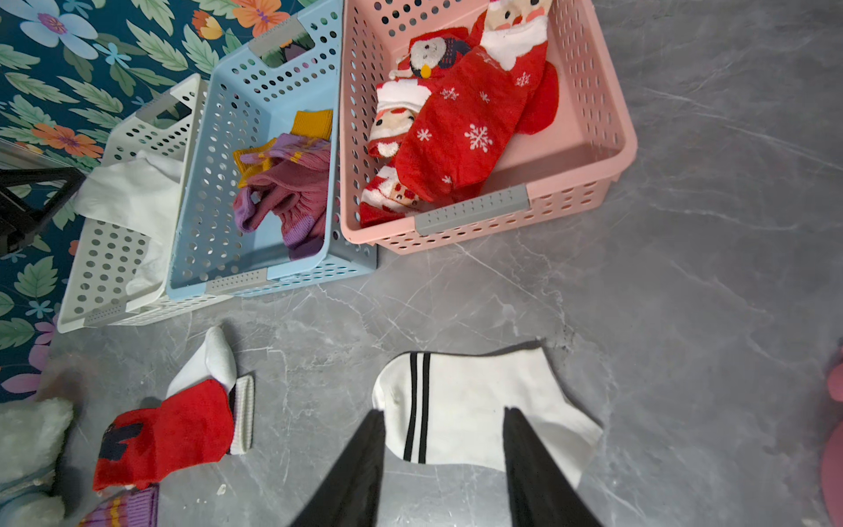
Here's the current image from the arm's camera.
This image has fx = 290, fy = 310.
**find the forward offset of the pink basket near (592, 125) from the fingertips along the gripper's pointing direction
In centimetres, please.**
19.3cm

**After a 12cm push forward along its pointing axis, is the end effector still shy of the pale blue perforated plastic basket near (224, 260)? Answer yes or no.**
Yes

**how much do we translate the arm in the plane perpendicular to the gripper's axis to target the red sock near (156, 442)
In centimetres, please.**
Left by 32.4cm, down by 24.3cm

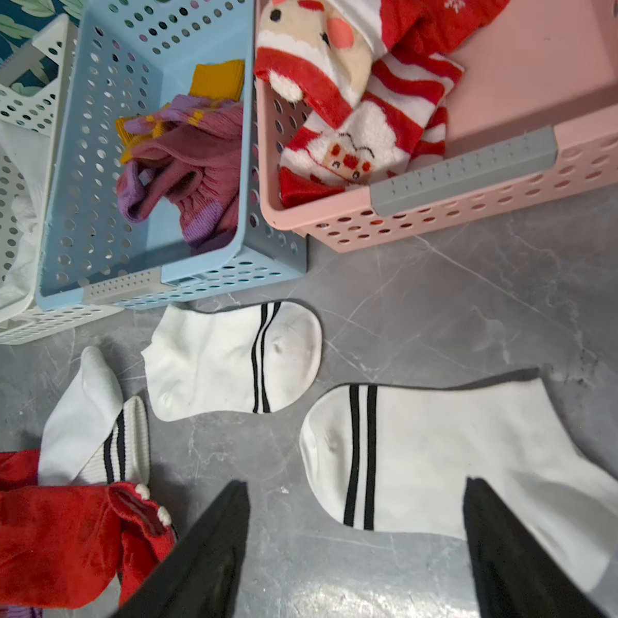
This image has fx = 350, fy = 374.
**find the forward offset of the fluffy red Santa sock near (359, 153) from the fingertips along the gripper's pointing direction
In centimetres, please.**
17.1cm

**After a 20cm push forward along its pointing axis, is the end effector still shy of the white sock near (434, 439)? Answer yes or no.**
No

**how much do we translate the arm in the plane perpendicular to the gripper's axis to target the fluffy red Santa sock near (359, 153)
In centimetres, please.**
Right by 0.6cm, up by 6.8cm

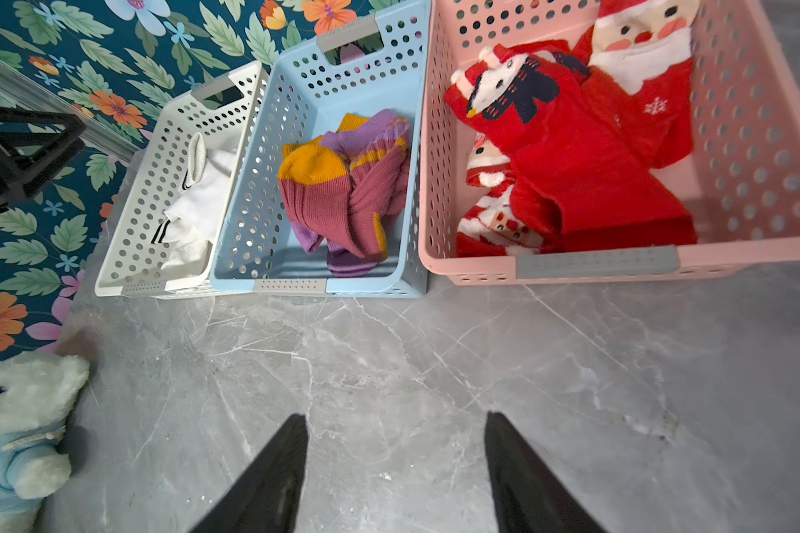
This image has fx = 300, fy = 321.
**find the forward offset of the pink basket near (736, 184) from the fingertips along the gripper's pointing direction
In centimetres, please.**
13.9cm

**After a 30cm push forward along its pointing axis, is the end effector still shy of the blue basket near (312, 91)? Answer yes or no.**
Yes

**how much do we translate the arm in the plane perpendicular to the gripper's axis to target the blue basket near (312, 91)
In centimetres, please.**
Left by 10.8cm, up by 9.7cm

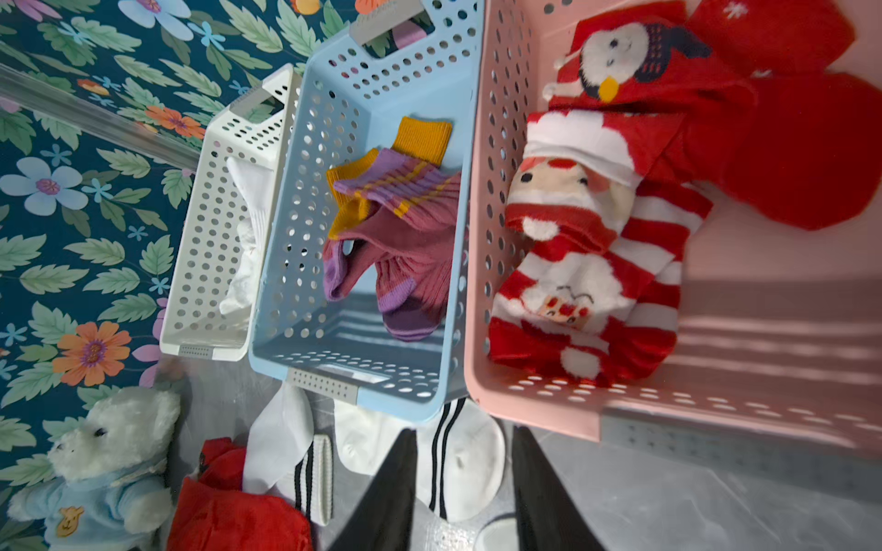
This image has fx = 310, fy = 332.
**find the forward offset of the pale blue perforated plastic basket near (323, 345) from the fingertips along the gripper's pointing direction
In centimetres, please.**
18.5cm

